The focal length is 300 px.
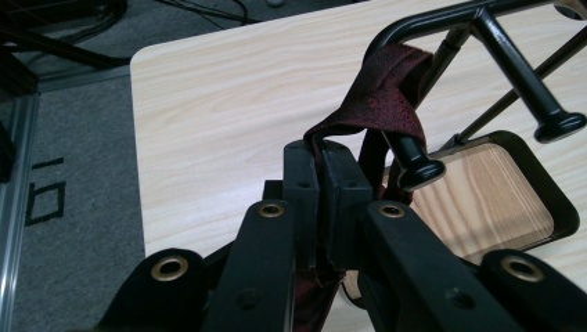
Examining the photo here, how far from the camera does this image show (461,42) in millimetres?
117

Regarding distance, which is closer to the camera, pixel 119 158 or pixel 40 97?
pixel 119 158

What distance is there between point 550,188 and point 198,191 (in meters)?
0.308

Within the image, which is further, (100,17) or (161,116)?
(100,17)

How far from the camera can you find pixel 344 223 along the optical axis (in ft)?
0.280

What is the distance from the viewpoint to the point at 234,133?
1.001ft

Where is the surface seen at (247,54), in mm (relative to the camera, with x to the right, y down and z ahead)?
(-54, -130, 348)

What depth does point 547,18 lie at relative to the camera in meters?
0.371

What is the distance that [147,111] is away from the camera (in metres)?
0.317

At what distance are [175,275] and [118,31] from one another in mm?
1427

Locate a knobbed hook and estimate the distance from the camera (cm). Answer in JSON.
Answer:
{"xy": [416, 162], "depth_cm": 7.0}

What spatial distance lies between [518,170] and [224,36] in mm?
342

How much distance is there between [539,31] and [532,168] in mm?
212

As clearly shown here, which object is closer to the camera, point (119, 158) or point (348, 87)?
point (348, 87)

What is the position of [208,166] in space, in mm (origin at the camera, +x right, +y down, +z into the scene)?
(-82, 0, 290)

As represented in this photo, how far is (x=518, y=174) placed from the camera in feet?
0.896

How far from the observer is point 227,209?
272mm

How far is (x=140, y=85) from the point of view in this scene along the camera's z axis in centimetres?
33.2
